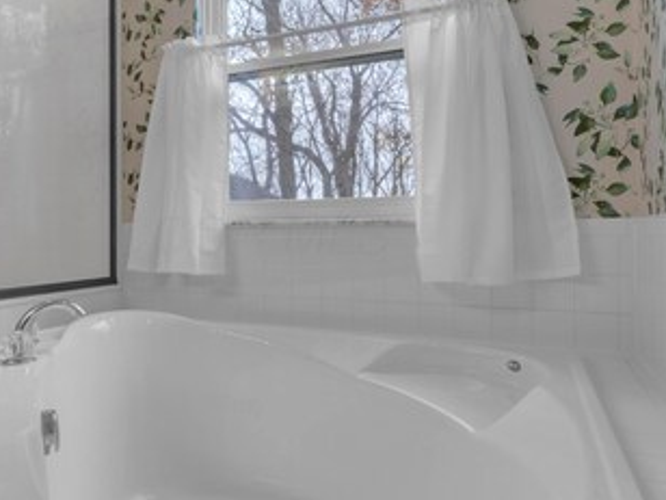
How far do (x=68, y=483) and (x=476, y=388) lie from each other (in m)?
0.99

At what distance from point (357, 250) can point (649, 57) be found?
947mm

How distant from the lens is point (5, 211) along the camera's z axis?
1.79 meters

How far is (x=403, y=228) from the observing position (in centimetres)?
187

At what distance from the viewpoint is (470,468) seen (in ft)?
3.63

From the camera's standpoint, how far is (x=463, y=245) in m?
1.68

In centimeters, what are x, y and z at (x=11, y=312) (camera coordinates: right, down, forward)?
(-105, 20, 172)

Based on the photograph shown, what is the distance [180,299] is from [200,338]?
1.65ft

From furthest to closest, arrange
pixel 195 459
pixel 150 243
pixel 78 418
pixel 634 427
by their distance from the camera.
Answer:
pixel 150 243 → pixel 195 459 → pixel 78 418 → pixel 634 427

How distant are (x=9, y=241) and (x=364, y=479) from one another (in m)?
1.37

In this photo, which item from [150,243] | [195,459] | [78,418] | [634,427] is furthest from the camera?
[150,243]

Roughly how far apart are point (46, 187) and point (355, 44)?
1.21 metres

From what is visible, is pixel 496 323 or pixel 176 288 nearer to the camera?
pixel 496 323

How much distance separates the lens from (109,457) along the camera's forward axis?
4.73ft

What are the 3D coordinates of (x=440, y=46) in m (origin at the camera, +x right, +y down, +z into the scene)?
(0.30, -0.60, 1.74)

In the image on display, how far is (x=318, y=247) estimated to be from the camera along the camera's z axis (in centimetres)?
196

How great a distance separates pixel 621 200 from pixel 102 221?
1787mm

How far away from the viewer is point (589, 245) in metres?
1.75

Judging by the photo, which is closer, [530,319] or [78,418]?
[78,418]

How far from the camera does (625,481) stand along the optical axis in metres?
0.74

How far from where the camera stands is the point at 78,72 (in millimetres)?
2076

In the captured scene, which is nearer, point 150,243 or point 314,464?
point 314,464

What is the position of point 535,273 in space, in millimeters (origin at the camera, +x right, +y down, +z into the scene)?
(551, 64, 1712)
